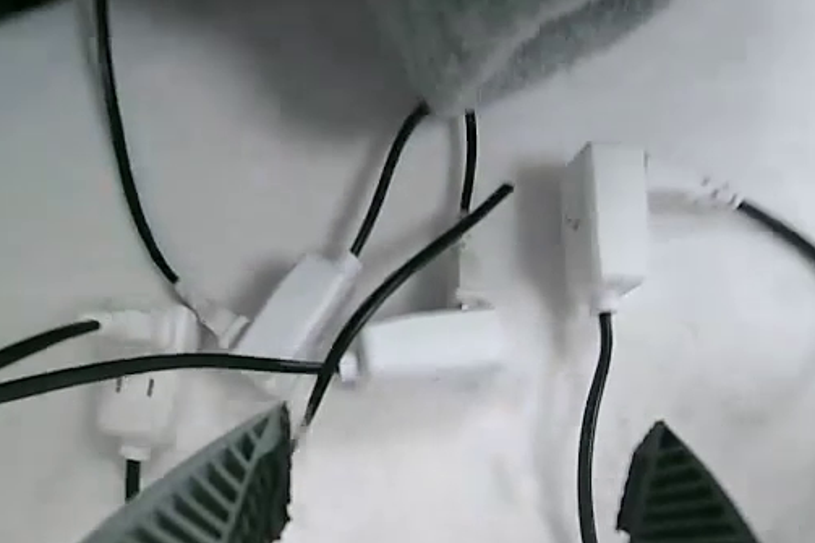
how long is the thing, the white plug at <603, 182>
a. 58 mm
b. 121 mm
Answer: a
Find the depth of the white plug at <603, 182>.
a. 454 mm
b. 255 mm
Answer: b
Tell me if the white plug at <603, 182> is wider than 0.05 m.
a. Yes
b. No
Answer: b
